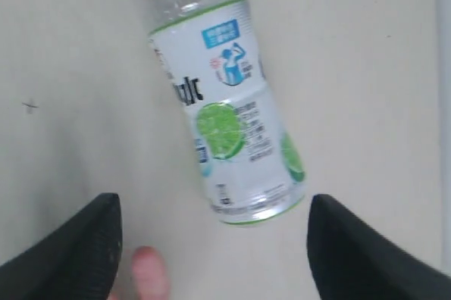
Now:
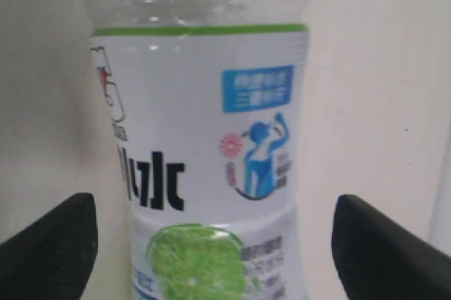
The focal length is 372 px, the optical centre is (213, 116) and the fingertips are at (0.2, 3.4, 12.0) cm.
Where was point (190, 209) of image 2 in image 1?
[206, 97]
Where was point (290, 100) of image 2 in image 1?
[240, 35]
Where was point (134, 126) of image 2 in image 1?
[174, 70]
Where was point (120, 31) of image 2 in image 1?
[156, 29]
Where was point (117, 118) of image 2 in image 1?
[166, 70]
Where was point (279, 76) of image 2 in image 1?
[229, 25]
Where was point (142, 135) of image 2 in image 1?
[178, 73]
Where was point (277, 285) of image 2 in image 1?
[257, 124]
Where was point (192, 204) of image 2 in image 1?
[206, 95]
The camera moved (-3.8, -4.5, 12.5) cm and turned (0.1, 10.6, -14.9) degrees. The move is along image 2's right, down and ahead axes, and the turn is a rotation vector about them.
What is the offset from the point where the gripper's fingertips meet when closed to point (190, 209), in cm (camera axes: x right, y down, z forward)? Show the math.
Match in image 1: (206, 97)
Lens distortion: small
With the camera's turn undone = (206, 97) rotated by (-0.1, -10.6, 14.9) degrees = (142, 87)
Disparity in y = 87 − 209 = -122 px
Pixels from centre = 87 − 116 = -29 px
Depth = (focal length × move down − pixels from centre × move ahead) / disparity = (372 × (-4.5) − (-29) × 12.5) / (-122) = (-1674 − (-362.5)) / (-122) = -1311.5 / (-122) = 10.8 cm
Right of the camera = (x − centre x) × depth / focal length = (190 − 213) × 10.8 / 372 = -0.7 cm
Down from the camera = (y − centre y) × depth / focal length = (209 − 116) × 10.8 / 372 = 2.7 cm
From the fingertips = (right, down, depth) − fingertips = (-0.7, 2.7, 10.8) − (0.2, 3.4, 12.0) = (-0.9, -0.7, -1.2) cm
Would closing now pinch that exact spot? maybe
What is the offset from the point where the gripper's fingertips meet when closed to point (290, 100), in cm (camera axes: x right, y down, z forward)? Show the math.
Match in image 1: (240, 35)
Lens distortion: small
With the camera's turn undone = (240, 35) rotated by (-0.1, -10.6, 14.9) degrees = (192, 37)
Disparity in x = 192 − 290 = -98 px
Pixels from centre = 192 − 213 = -21 px
Depth = (focal length × move right − pixels from centre × move ahead) / disparity = (372 × (-3.8) − (-21) × 12.5) / (-98) = (-1413.6 − (-262.5)) / (-98) = -1151.1 / (-98) = 11.7 cm
Right of the camera = (x − centre x) × depth / focal length = (290 − 213) × 11.7 / 372 = 2.4 cm
Down from the camera = (y − centre y) × depth / focal length = (100 − 116) × 11.7 / 372 = -0.5 cm
From the fingertips = (right, down, depth) − fingertips = (2.4, -0.5, 11.7) − (0.2, 3.4, 12.0) = (2.2, -3.9, -0.3) cm
Would closing now pinch that exact spot? no
